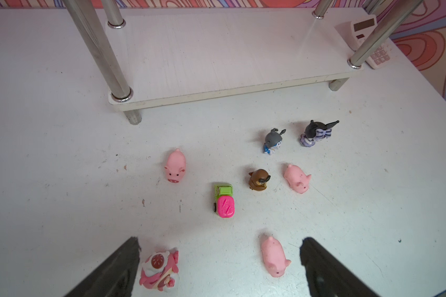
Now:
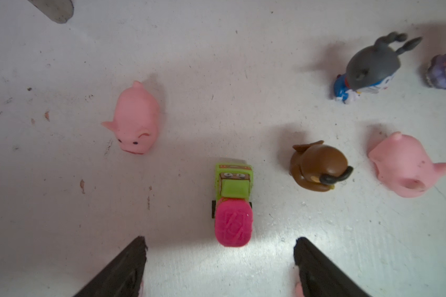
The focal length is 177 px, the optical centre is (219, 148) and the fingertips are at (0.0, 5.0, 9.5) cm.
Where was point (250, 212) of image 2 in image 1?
[233, 201]
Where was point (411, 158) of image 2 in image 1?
[296, 173]
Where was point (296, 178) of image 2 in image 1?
[251, 186]
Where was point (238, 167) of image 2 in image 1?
[225, 184]
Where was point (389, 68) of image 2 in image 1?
[278, 139]
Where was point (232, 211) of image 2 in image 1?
[225, 199]
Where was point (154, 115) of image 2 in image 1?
[185, 162]
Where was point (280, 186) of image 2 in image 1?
[246, 194]
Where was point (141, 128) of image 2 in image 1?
[181, 168]
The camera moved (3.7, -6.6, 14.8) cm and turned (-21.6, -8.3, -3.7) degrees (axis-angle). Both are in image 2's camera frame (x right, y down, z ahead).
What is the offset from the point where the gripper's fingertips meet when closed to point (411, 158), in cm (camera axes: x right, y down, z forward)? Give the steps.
Same point in image 1: (296, 173)
Lens distortion: small
Corrected for the turn = (296, 173) rotated by (21.6, 8.3, 3.7) degrees = (331, 111)
Shift in x = 331 - 411 = -80 px
Pixels from centre = 331 - 219 = 112 px
Depth = (focal length * move right - pixels from centre * move ahead) / shift = (177 * 3.7 - 112 * 14.8) / (-80) = (654.9 - 1657.6) / (-80) = -1002.7 / (-80) = 12.5 cm
Right of the camera = (x - centre x) * depth / focal length = (411 - 219) * 12.5 / 177 = 13.6 cm
Down from the camera = (y - centre y) * depth / focal length = (158 - 148) * 12.5 / 177 = 0.7 cm
Offset = (right, down, depth) - fingertips = (13.6, 0.7, 12.5) - (0.0, 5.0, 9.5) = (13.6, -4.3, 3.0) cm
Between the fingers? no
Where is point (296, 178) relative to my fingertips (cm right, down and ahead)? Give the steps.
Same point in image 1: (251, 186)
Lens distortion: small
Corrected for the turn = (251, 186) rotated by (21.6, 8.3, 3.7) degrees = (278, 121)
Shift in y = 121 - 178 = -57 px
Pixels from centre = 121 - 148 = -27 px
Depth = (focal length * move down - pixels from centre * move ahead) / shift = (177 * (-6.6) - (-27) * 14.8) / (-57) = (-1168.2 - (-399.6)) / (-57) = -768.6 / (-57) = 13.5 cm
Right of the camera = (x - centre x) * depth / focal length = (296 - 219) * 13.5 / 177 = 5.9 cm
Down from the camera = (y - centre y) * depth / focal length = (178 - 148) * 13.5 / 177 = 2.3 cm
Offset = (right, down, depth) - fingertips = (5.9, 2.3, 13.5) - (0.0, 5.0, 9.5) = (5.9, -2.7, 4.0) cm
Between the fingers? no
